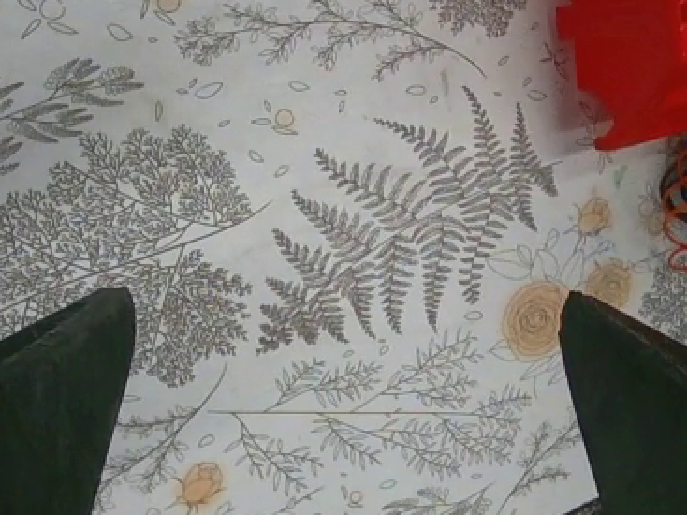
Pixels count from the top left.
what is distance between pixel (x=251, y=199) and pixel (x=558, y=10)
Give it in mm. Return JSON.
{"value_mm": 159}
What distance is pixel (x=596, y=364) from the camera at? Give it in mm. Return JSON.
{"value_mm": 129}
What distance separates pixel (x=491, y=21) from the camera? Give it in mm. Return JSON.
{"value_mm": 313}
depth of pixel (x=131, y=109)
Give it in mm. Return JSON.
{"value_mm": 277}
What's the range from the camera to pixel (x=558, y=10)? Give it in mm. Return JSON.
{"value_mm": 319}
